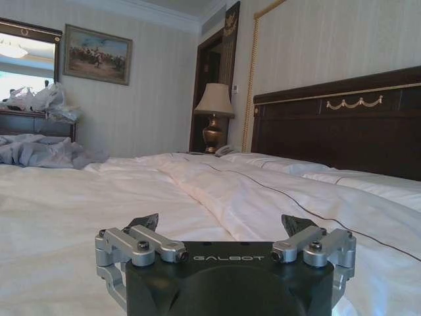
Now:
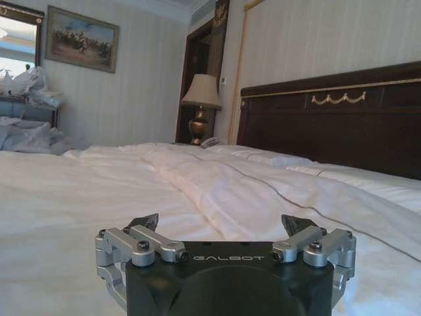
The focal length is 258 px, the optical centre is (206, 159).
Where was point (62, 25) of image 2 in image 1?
[78, 42]
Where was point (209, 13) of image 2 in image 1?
[219, 23]
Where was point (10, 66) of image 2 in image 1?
[31, 83]
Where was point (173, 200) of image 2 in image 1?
[194, 213]
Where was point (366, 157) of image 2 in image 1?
[386, 162]
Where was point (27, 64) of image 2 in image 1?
[46, 81]
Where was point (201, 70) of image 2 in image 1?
[213, 79]
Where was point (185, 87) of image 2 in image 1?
[197, 97]
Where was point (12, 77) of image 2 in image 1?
[34, 93]
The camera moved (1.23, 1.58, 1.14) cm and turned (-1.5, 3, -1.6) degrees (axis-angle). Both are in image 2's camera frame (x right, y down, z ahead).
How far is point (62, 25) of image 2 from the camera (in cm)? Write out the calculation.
Match in image 1: (78, 42)
Lens distortion: small
With the camera's turn undone = (78, 42) rotated by (1.5, -3, 1.6) degrees = (63, 26)
Parallax in x = 63 − 62 = 1 px, too small to triangulate
Depth by eye ≈ 304.8 cm
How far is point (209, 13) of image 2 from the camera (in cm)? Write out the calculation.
Match in image 1: (219, 23)
Lens distortion: small
With the camera's turn undone = (219, 23) rotated by (1.5, -3, 1.6) degrees = (210, 15)
Parallax in y = 15 − 13 = 2 px, too small to triangulate
Depth by eye ≈ 314.0 cm
